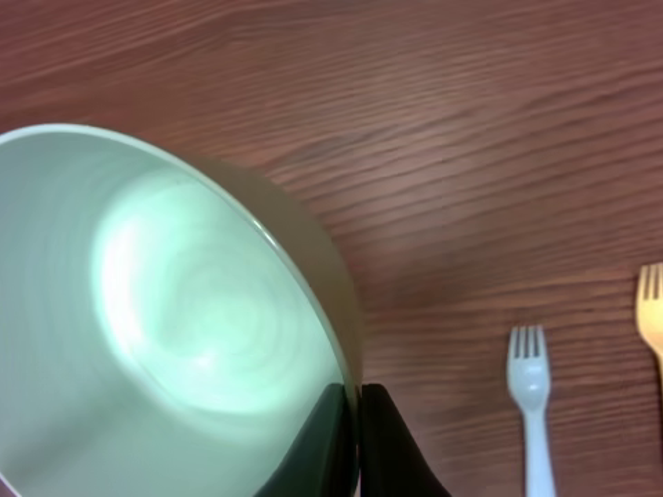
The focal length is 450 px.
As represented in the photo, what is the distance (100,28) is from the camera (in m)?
0.330

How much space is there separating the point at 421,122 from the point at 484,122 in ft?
0.130

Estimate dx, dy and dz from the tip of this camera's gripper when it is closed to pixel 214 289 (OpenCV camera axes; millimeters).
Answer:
(-43, -21, 60)

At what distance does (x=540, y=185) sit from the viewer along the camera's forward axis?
280mm

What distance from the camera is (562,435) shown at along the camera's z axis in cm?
28.2

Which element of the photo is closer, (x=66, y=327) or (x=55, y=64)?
(x=66, y=327)

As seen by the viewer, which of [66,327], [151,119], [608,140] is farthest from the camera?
[151,119]

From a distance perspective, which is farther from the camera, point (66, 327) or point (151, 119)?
point (151, 119)

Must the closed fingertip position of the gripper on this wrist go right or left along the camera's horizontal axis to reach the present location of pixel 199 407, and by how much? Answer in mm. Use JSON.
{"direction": "left", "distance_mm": 50}

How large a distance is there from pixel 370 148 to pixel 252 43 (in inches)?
4.37

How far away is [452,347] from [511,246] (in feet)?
0.250

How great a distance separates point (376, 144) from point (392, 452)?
25.4 centimetres

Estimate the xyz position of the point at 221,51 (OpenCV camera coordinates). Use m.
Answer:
(-0.076, -0.137, 0.314)

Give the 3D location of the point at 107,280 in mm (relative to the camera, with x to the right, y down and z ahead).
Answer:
(-77, 11, 156)

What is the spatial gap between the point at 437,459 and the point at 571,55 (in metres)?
0.276

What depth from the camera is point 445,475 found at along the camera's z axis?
296 mm

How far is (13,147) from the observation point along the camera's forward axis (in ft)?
0.348

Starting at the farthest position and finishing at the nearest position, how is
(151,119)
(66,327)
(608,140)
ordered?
(151,119)
(608,140)
(66,327)

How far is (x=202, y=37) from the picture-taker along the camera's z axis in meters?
0.316

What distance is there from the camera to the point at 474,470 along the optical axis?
29.2cm

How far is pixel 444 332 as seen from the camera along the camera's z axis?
293 mm

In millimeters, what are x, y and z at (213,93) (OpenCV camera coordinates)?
(-82, -109, 316)

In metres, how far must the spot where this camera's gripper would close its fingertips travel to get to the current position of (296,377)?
0.055

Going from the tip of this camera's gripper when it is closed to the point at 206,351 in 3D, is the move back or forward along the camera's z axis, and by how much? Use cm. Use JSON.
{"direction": "forward", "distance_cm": 6.4}

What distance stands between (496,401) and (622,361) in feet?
0.270

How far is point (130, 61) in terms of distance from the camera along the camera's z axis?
1.070 feet

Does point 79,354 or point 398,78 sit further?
point 398,78
